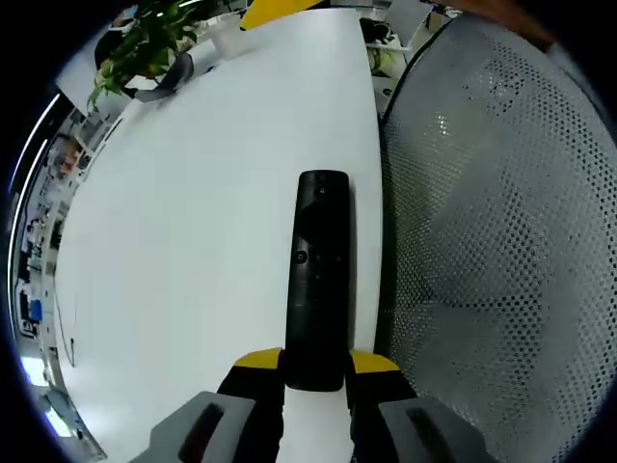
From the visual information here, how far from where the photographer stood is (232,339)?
0.442ft

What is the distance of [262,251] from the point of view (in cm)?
15.0

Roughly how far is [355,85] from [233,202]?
209mm

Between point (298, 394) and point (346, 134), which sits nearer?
point (298, 394)

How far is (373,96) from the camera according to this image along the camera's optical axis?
0.185 m

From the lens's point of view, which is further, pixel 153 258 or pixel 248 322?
pixel 153 258

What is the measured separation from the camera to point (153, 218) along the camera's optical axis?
179mm

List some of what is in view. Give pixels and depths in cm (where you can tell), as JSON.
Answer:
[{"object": "black remote control", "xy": [318, 280], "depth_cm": 11.7}, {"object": "potted plant", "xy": [145, 48]}, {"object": "white table", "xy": [193, 241], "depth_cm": 16.2}]

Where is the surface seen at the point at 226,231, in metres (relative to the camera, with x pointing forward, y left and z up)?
(0.159, 0.078, 0.014)

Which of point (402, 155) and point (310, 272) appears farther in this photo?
point (402, 155)

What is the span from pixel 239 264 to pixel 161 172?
0.647 ft

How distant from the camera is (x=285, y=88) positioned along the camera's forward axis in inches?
8.25

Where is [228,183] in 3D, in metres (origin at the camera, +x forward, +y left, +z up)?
(0.173, 0.086, 0.062)

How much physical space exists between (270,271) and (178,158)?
20.6cm

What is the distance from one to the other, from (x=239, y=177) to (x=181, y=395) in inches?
8.68

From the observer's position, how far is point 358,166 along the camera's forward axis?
6.29 inches

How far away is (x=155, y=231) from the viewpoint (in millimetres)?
173

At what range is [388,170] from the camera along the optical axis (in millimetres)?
173
